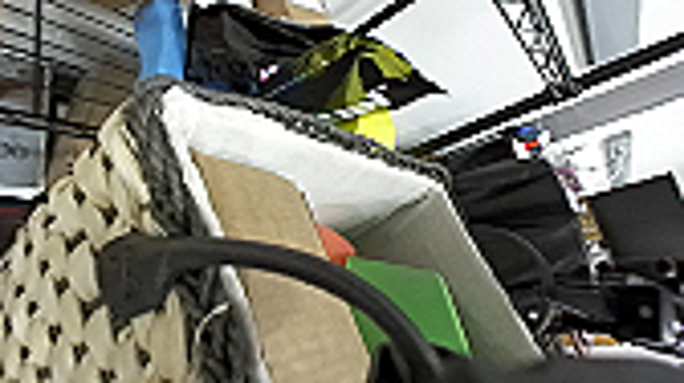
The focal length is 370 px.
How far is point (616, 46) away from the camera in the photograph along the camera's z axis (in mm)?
1029

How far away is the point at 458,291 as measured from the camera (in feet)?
1.270

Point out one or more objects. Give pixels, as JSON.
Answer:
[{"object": "basket", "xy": [91, 262]}]

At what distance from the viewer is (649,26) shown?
963 millimetres

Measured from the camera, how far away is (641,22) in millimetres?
948
